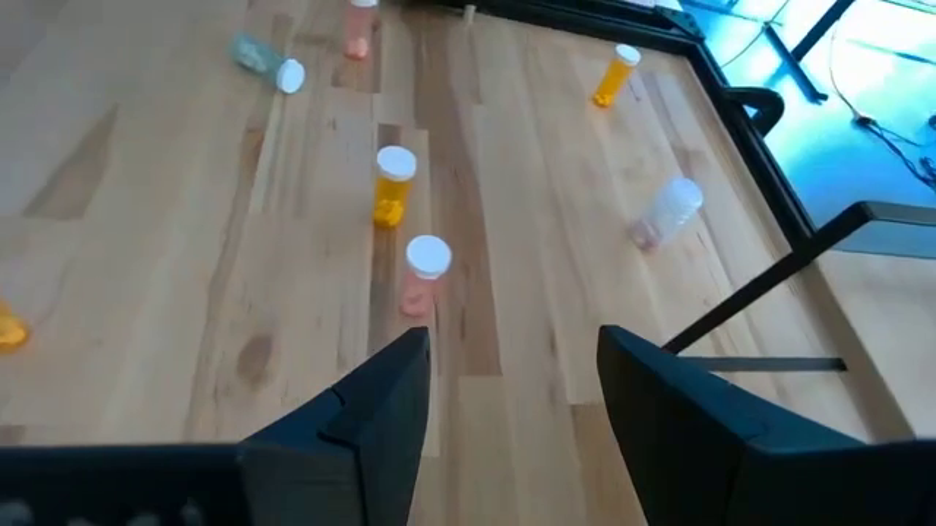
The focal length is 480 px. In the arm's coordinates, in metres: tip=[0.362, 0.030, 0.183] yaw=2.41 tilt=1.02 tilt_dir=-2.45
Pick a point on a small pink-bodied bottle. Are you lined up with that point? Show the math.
Small pink-bodied bottle: pixel (427, 249)
Going straight down, the gripper lands at: (414, 499)
Gap right in the picture ≈ -0.012 m (measured in the arm's xy plane; from this camera angle, the point appears right of the landing spot)
Gap up in the picture ≈ 0.121 m
Picture right, in the arm's axes = (cos(yaw), sin(yaw)) = (cos(2.41), sin(2.41)) = (-0.744, 0.668)
Picture up, in the arm's axes = (-sin(yaw), cos(yaw)) = (-0.668, -0.744)
Move = gap right * picture right + gap up * picture up = -0.012 * (-0.744, 0.668) + 0.121 * (-0.668, -0.744) = (-0.072, -0.098) m
Goal = tip + move = (0.362, 0.030) + (-0.072, -0.098) = (0.290, -0.068) m
Distance to move = sqrt((-0.072)^2 + (-0.098)^2) = 0.122 m
Lined up (within 0.02 m)? 0.122 >= 0.02, so no
